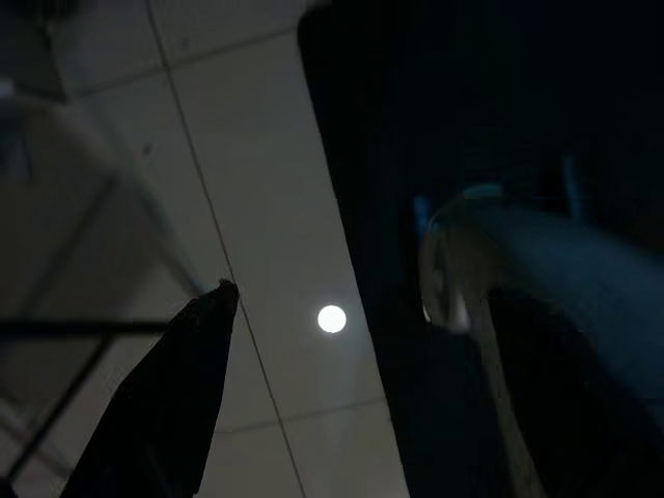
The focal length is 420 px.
The distance between the lens and the point at (151, 462) is 0.064 m.
Relative to the camera, the point at (302, 458) sits at a depth of 0.704 m.
The direct distance between the point at (151, 462) and the point at (562, 316) works out to 0.081 m.
The point at (224, 316) and the point at (583, 206) sit about 0.500 m from each other.
